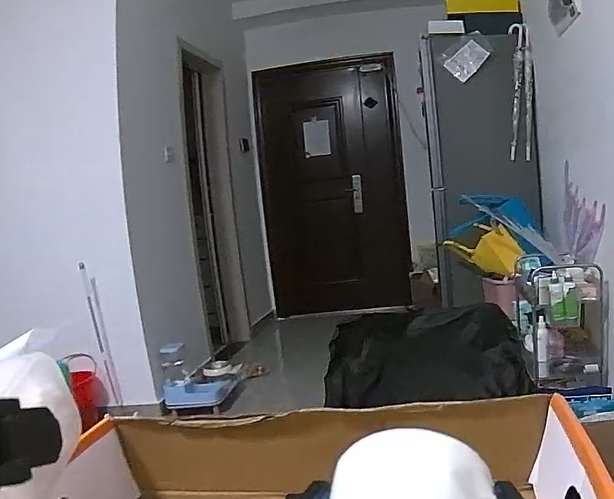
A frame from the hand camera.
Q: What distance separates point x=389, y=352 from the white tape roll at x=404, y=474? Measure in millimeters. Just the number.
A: 1353
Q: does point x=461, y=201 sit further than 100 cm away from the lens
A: Yep
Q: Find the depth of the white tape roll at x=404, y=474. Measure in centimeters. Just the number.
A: 11.0
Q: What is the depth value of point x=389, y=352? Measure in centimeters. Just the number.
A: 143.3
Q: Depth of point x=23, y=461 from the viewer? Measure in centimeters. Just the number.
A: 11.2
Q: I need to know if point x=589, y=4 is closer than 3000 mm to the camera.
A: Yep
